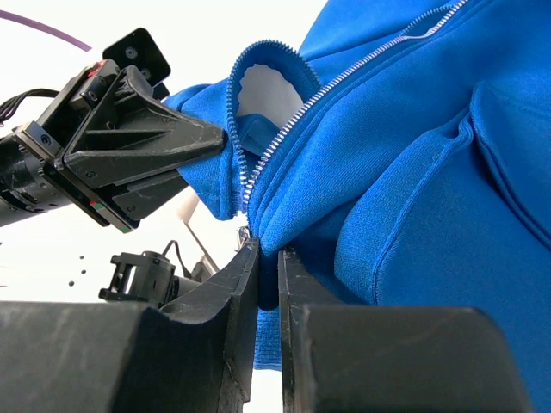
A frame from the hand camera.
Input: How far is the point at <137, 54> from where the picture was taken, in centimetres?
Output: 26.6 cm
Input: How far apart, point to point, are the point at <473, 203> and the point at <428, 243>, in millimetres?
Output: 34 mm
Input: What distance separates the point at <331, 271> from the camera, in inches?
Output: 5.4 in
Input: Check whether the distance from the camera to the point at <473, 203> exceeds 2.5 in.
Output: yes
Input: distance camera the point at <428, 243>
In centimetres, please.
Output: 13.4 cm
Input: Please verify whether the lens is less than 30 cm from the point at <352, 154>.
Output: yes
